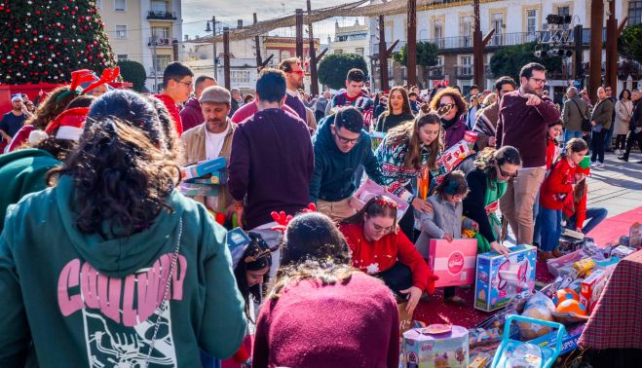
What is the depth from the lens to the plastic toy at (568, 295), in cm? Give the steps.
Opposite edges: (553, 299), (579, 296)
Real size across the view ≈ 17.8 cm
Size in the image = √((579 - 553)² + (299 - 296)²) = 26 px
Focal length ≈ 640 px
Distance = focal length · real size / size in the image = 640 · 17.8 / 26 = 438.2 cm
